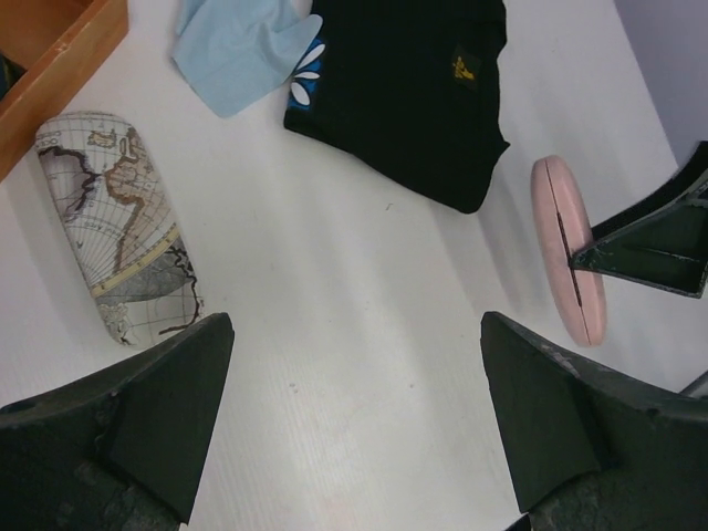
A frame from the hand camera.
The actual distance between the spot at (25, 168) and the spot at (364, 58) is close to 10.7 in.
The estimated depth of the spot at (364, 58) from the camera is 15.0 in.
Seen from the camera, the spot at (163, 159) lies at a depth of 12.4 in.
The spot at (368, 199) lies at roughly 15.1 in from the camera.
